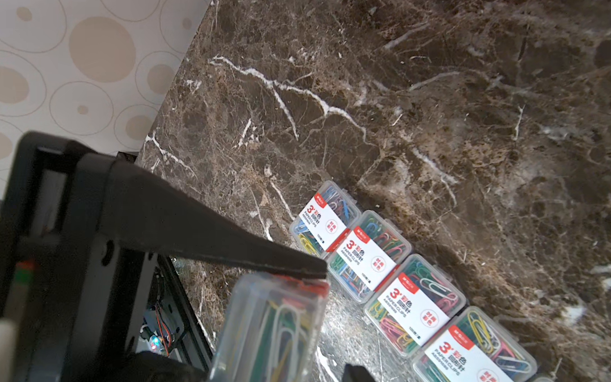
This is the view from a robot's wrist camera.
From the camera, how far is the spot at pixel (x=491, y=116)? About 270 mm
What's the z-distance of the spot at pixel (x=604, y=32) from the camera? About 243 mm
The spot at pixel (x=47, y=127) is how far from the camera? About 508 mm
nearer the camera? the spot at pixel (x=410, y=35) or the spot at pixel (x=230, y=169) The spot at pixel (x=410, y=35)
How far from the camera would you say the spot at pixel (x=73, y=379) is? About 77 mm
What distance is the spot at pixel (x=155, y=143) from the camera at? About 551 mm
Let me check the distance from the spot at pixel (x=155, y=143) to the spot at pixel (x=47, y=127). About 193 mm
